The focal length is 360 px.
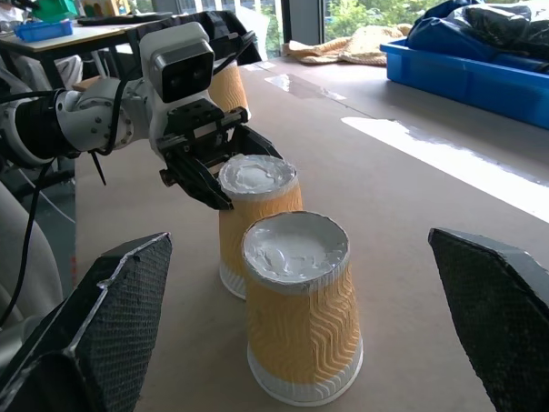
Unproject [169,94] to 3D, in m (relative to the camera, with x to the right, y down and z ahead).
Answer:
(-0.077, -0.082, 0.259)

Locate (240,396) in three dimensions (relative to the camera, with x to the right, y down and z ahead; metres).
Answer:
(-0.019, 0.106, 0.197)

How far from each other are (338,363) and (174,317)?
119mm

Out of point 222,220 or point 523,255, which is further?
point 222,220

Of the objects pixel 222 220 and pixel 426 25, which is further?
pixel 426 25

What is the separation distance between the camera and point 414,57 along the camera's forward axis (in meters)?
0.532

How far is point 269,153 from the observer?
0.876 ft

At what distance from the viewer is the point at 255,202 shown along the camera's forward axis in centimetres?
22.1

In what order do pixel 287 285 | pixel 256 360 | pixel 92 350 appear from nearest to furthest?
1. pixel 92 350
2. pixel 287 285
3. pixel 256 360

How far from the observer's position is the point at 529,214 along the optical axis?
29.3 centimetres

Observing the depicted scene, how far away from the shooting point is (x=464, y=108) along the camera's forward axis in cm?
48.8

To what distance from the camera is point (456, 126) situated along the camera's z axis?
1.452 ft

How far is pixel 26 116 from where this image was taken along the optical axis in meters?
0.316

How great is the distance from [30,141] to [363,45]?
0.638 meters

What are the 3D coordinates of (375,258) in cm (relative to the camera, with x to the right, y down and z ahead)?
(7.6, 4.0, 27.1)

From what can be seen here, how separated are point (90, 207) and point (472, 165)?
1.304ft

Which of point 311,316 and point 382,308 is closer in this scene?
point 311,316

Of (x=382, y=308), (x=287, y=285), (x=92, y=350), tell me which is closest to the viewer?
(x=92, y=350)

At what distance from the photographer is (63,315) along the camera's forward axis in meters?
0.062

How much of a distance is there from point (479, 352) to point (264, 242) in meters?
0.119

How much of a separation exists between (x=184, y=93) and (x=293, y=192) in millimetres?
117

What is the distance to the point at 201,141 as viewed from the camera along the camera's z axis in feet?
0.911

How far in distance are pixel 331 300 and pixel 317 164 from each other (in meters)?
0.247
